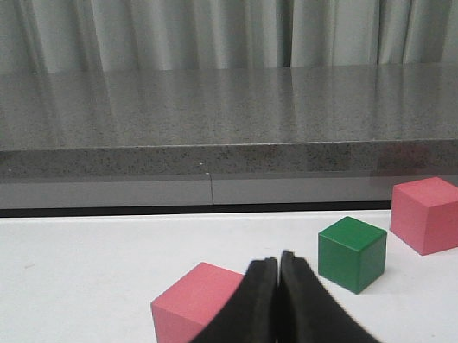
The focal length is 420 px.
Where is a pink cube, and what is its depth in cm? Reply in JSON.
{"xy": [194, 307], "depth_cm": 30.4}
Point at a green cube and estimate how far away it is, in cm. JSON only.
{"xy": [351, 254], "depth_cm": 39.2}
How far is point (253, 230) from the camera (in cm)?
52.2
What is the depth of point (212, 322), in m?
0.081
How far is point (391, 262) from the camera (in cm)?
45.3
